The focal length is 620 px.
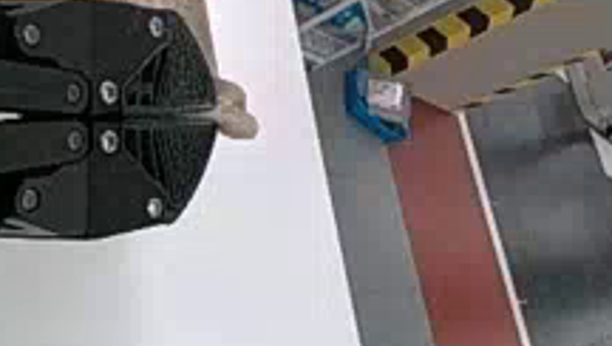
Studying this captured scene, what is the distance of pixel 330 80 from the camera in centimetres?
235.0

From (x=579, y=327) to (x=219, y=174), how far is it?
3.800 meters

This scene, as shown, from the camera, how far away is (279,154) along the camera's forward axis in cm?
54.3

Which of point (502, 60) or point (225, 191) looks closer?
point (225, 191)

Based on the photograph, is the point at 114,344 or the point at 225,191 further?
the point at 225,191

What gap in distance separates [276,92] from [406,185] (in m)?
2.098

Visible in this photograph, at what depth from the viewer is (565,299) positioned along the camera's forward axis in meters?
3.698

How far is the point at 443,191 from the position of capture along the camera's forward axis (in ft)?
9.470

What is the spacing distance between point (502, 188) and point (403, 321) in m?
1.547

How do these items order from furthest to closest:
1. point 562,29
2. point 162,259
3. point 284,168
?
1. point 562,29
2. point 284,168
3. point 162,259

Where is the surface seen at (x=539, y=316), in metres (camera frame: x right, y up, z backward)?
(1.270, -0.786, -3.262)

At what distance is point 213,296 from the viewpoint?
43.9 centimetres

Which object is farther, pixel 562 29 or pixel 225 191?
pixel 562 29

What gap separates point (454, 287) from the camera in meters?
2.643

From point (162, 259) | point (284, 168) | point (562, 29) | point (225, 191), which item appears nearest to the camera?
point (162, 259)

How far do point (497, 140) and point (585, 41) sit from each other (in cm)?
123.1

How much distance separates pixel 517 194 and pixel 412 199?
1335mm

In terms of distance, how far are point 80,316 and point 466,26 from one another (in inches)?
85.59

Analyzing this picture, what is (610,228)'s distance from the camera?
5.339 m

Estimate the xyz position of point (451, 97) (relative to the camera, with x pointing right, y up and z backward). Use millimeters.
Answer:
(712, 365, -2927)

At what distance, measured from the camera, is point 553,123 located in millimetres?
5081

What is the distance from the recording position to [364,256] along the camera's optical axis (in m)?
2.193

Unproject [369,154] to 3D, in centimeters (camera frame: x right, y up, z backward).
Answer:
(25.6, 7.4, -244.2)
